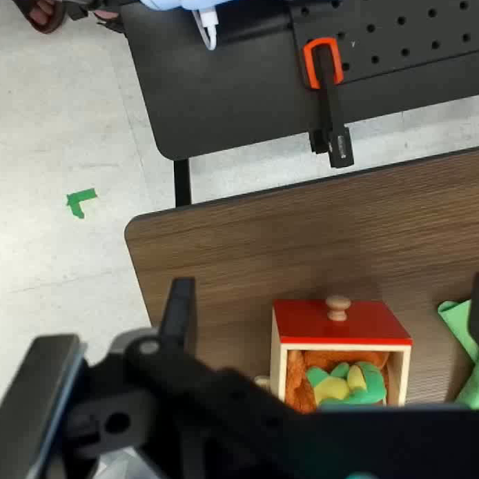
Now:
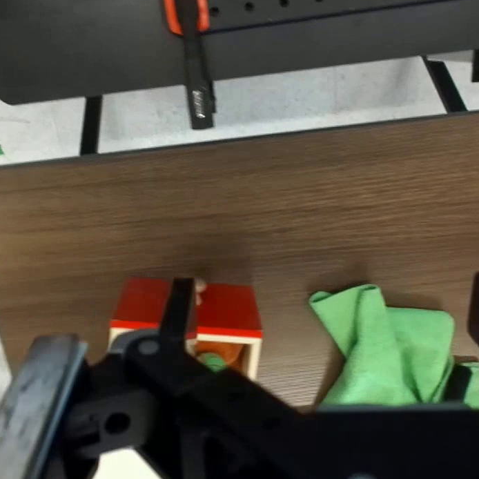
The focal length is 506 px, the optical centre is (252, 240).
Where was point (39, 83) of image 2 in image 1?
[196, 141]
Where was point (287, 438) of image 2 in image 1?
on the gripper
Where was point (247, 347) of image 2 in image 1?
[396, 354]
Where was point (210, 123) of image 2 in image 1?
[351, 161]
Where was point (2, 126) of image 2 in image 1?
[95, 171]
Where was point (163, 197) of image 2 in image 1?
[301, 227]
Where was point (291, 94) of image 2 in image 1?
hidden
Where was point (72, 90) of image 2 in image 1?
[224, 144]
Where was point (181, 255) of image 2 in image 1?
[317, 277]
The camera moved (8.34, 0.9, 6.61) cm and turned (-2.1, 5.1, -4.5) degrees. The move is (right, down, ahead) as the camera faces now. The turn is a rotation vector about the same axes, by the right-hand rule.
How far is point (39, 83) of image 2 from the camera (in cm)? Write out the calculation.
In image 1: (196, 141)
Lens distortion: small
Without the rotation = (196, 141) rotated by (2.1, -5.1, 4.5) degrees = (158, 114)
Disparity in x = 158 - 39 = 119 px
Pixels from centre = 158 - 252 = -94 px
Depth = (focal length × move right - pixels from centre × move ahead) / disparity = (506 × 8.34 - (-94) × 6.61) / 119 = (4220.04 - (-621.34)) / 119 = 4841.38 / 119 = 40.7 cm
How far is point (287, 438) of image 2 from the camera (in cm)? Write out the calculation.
In image 1: it moves with the camera, so can't triangulate
Depth by eye ≈ 7.9 cm
